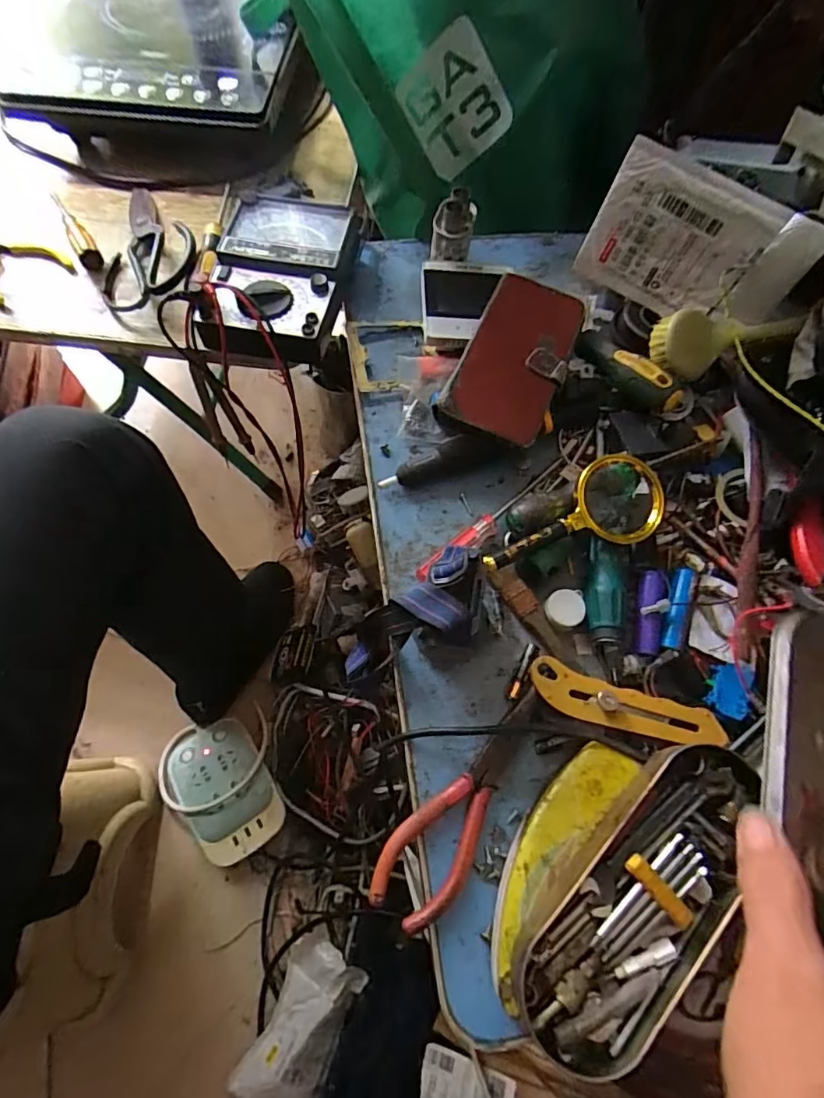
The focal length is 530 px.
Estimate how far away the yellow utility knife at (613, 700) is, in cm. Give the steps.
Opposite edges: (529, 675), (728, 743)
True span parallel to the image plane ≈ 14.8 cm
Span in pixels = √((728 − 529)² + (743 − 675)²) = 210 px
Distance = focal length × true span ÷ span in pixels = 530 × 14.8 ÷ 210 = 37.4 cm
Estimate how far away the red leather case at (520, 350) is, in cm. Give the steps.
Opposite edges: (542, 284), (482, 432)
True span parallel to the image plane ≈ 13.4 cm
Span in pixels = √((542 − 482)² + (432 − 284)²) = 160 px
Distance = focal length × true span ÷ span in pixels = 530 × 13.4 ÷ 160 = 44.4 cm
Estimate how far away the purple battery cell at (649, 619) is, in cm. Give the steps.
Opposite edges: (654, 569), (646, 657)
True span parallel to the image plane ≈ 6.7 cm
Span in pixels = √((654 − 646)² + (657 − 569)²) = 88 px
Distance = focal length × true span ÷ span in pixels = 530 × 6.7 ÷ 88 = 40.4 cm
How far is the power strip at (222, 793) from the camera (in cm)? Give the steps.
Opposite edges: (224, 719), (224, 869)
True span parallel to the image plane ≈ 21.1 cm
Span in pixels = 869 − 719 = 150 px
Distance = focal length × true span ÷ span in pixels = 530 × 21.1 ÷ 150 = 74.6 cm
